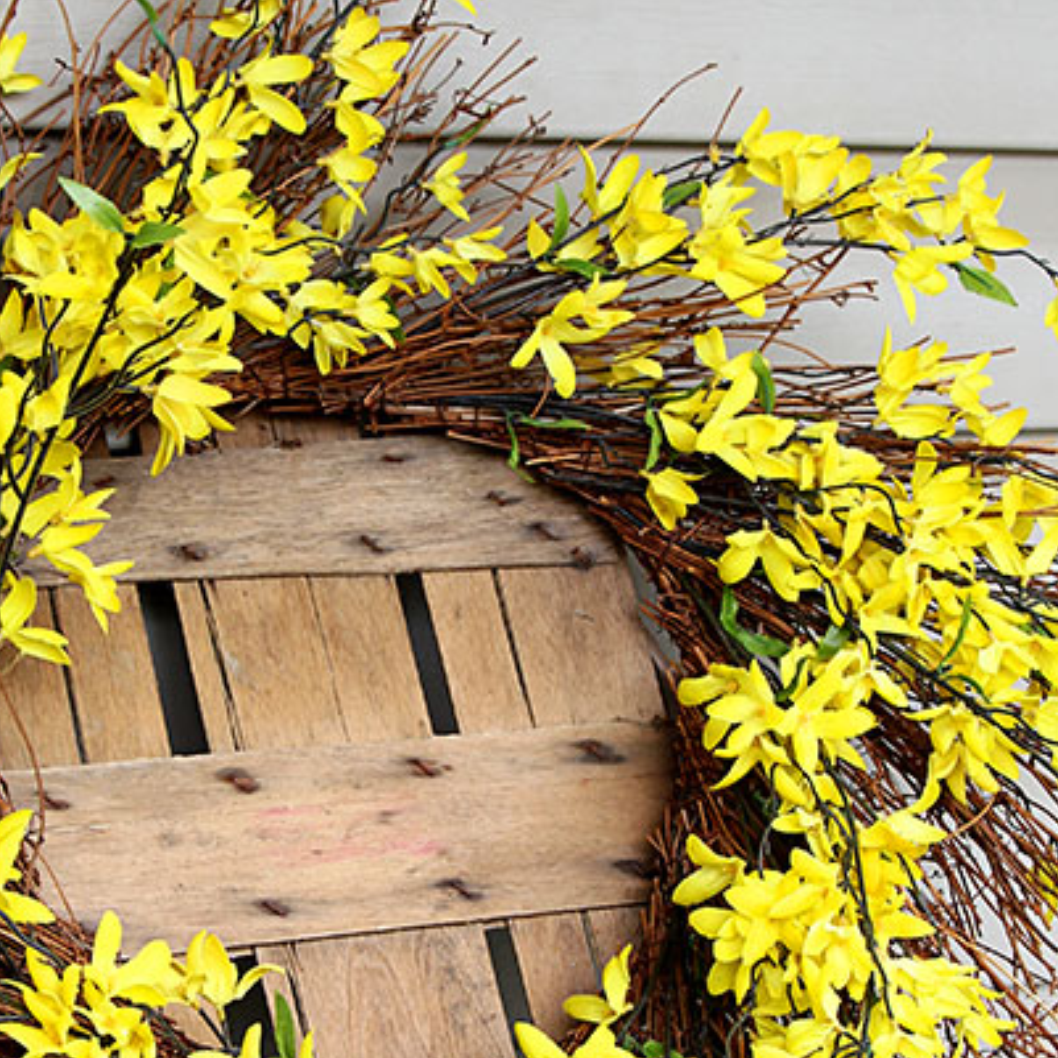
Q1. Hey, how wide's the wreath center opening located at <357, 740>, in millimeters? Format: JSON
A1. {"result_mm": 278}

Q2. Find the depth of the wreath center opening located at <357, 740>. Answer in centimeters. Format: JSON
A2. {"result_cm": 140.2}

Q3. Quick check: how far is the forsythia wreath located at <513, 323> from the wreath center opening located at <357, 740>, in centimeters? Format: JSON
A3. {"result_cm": 17.6}

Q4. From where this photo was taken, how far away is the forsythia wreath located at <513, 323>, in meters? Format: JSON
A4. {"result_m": 1.415}

